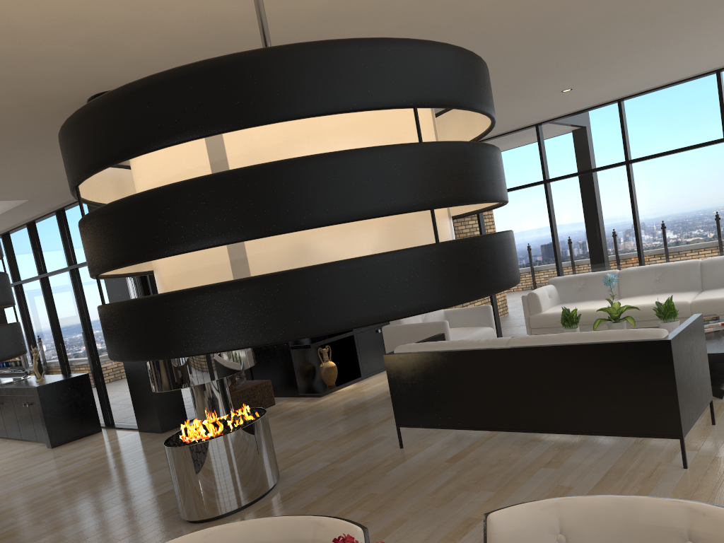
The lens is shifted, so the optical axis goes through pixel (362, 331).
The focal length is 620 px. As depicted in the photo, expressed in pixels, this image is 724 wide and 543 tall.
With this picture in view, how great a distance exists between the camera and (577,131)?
7423 mm

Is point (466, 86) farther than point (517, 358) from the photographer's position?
No

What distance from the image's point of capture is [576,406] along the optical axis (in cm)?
386

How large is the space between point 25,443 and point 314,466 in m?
4.86

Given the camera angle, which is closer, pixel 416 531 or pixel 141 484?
pixel 416 531

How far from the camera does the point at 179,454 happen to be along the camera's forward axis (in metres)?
3.97

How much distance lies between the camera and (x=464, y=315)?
7.10m

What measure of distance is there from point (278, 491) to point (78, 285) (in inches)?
184

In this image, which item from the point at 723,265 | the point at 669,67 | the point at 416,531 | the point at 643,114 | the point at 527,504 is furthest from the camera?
the point at 643,114

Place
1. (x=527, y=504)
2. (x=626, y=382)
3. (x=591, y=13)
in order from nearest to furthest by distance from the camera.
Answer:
(x=527, y=504) < (x=626, y=382) < (x=591, y=13)

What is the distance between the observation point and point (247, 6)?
291 cm

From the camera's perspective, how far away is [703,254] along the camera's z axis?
6.84m

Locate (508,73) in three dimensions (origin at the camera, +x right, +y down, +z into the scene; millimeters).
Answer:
(1169, -2068, 4999)

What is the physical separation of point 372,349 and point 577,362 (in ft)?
14.5

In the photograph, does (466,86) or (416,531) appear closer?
(466,86)

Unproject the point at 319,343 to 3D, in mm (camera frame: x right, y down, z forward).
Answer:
(-495, 149, 7341)

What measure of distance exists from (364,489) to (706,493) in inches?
78.2

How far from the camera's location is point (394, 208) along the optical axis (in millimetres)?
586

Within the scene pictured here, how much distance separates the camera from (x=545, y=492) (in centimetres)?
355

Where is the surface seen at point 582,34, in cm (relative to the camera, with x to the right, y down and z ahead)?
(152, -206, 432)

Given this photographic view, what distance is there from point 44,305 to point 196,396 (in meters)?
5.23

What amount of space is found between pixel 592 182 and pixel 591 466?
4653mm

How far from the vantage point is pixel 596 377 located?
3743mm
